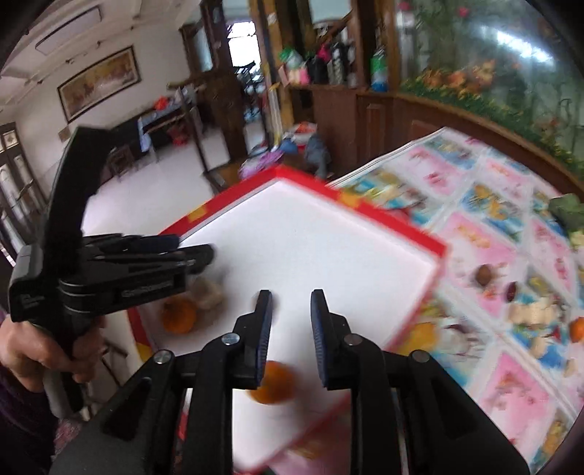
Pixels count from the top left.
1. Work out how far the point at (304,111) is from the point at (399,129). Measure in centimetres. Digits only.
101
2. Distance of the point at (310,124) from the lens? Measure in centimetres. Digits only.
179
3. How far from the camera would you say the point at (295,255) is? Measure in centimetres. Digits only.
22
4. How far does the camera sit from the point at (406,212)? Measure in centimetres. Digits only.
27
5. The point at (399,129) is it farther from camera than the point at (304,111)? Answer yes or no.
No
